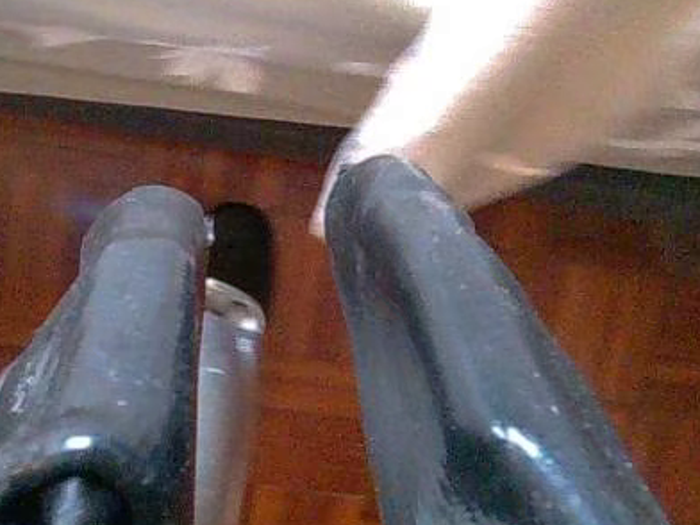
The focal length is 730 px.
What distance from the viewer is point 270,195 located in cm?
64.2

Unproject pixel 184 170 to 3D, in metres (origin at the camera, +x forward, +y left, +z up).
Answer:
(0.629, 0.147, 0.081)

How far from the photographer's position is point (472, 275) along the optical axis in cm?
7.0

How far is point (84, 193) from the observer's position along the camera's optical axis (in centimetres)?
62.0

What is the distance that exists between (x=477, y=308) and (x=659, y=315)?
2.371ft

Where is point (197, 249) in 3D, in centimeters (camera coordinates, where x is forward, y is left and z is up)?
(7.9, 1.7, 0.1)

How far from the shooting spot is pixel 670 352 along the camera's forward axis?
740 mm

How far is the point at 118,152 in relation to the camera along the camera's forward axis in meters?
0.620

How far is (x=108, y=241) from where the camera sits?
7.4 centimetres

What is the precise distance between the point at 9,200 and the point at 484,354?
0.627 m

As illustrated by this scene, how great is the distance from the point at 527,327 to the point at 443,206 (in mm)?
19

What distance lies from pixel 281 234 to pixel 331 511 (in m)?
0.279

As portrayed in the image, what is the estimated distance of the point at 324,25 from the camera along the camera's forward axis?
0.740ft

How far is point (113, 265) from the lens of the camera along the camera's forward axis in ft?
0.224

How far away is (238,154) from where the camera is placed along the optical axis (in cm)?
63.4

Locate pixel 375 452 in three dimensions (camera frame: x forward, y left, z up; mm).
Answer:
(78, -3, -21)
